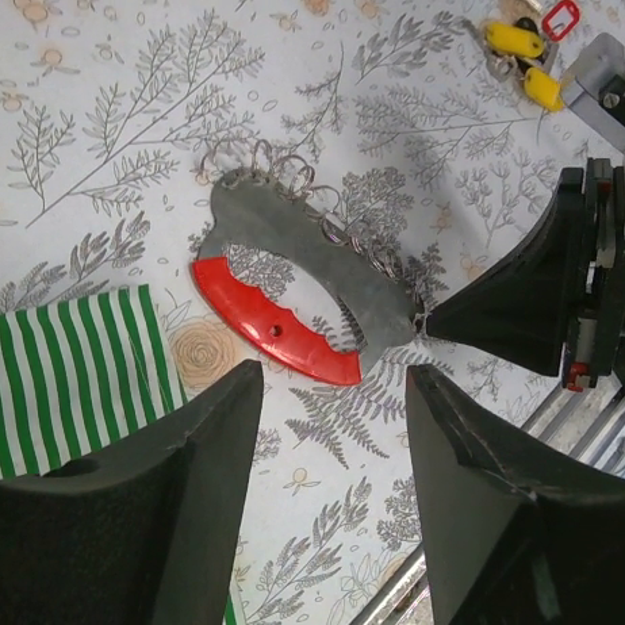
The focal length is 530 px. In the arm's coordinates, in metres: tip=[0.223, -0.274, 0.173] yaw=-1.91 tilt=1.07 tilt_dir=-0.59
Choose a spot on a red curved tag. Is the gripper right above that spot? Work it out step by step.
Red curved tag: at (269, 326)
Where the gripper would land: (216, 376)
Gap right in the picture ≈ 0.029 m
Gap up in the picture ≈ 0.029 m
Picture right, in the arm's axes = (cos(yaw), sin(yaw)) = (cos(-1.91), sin(-1.91)) = (-0.333, -0.943)
Picture up, in the arm's axes = (-sin(yaw), cos(yaw)) = (0.943, -0.333)
Move = gap right · picture right + gap up · picture up = 0.029 · (-0.333, -0.943) + 0.029 · (0.943, -0.333) = (0.018, -0.037) m
Goal = tip + move = (0.223, -0.274) + (0.018, -0.037) = (0.241, -0.311) m
Distance to move = √(0.018² + (-0.037)²) = 0.041 m
Lined up (within 0.02 m)? 0.041 ≥ 0.02, so no
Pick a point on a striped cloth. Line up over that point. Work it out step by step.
Striped cloth: at (23, 391)
Where the gripper would land: (216, 376)
Gap right in the picture ≈ -0.093 m
Gap up in the picture ≈ -0.007 m
Picture right, in the arm's axes = (cos(yaw), sin(yaw)) = (cos(-1.91), sin(-1.91)) = (-0.333, -0.943)
Picture up, in the arm's axes = (-sin(yaw), cos(yaw)) = (0.943, -0.333)
Move = gap right · picture right + gap up · picture up = -0.093 · (-0.333, -0.943) + (-0.007) · (0.943, -0.333) = (0.024, 0.090) m
Goal = tip + move = (0.223, -0.274) + (0.024, 0.090) = (0.247, -0.184) m
Distance to move = √(0.024² + 0.090²) = 0.093 m
Lined up before moving (within 0.02 m)? 0.093 ≥ 0.02, so no
